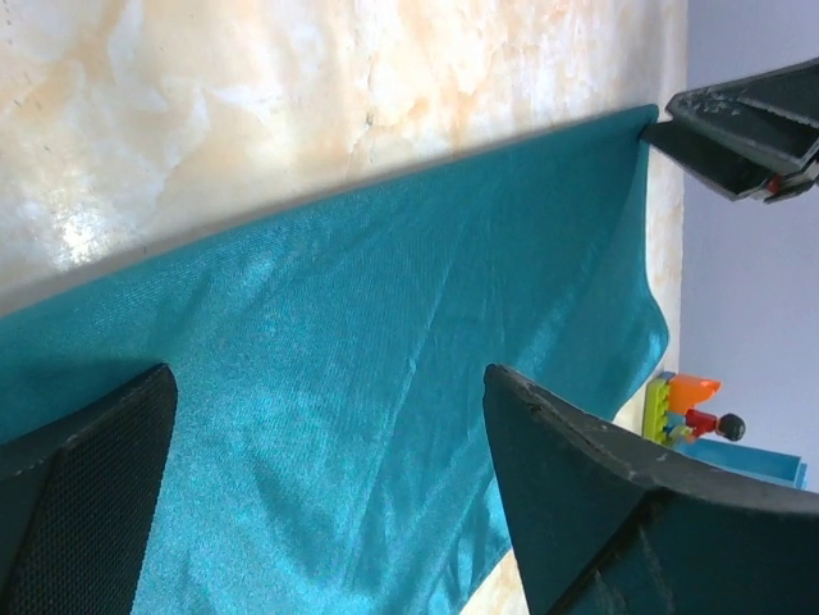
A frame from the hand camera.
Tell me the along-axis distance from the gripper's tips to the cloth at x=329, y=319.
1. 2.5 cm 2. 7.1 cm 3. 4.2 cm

3

